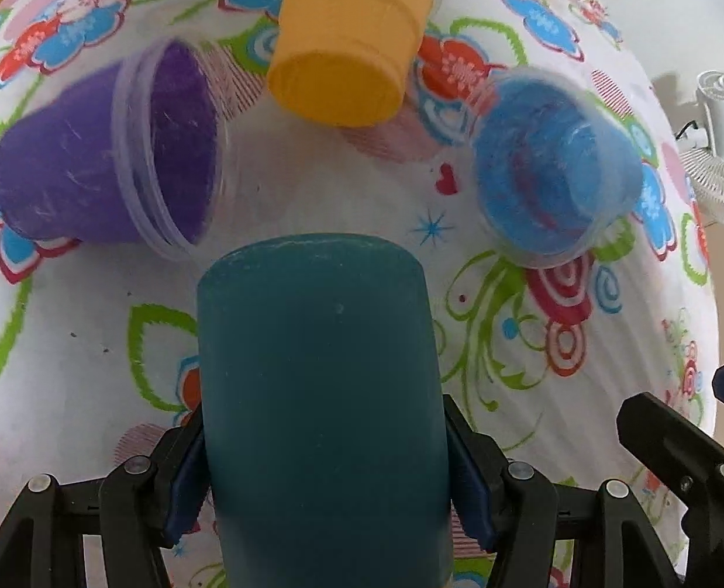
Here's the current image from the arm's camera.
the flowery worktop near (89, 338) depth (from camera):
0.111 meters
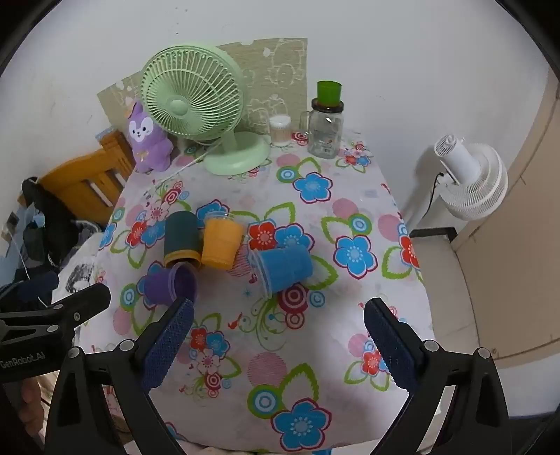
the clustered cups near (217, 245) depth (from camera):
0.327 meters
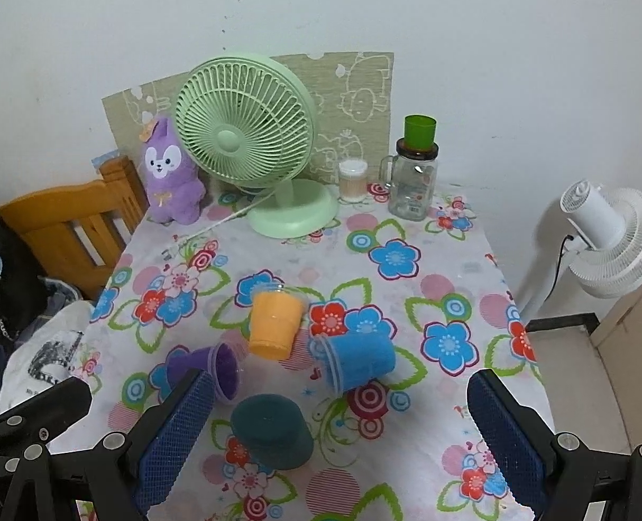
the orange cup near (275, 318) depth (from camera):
0.384 meters
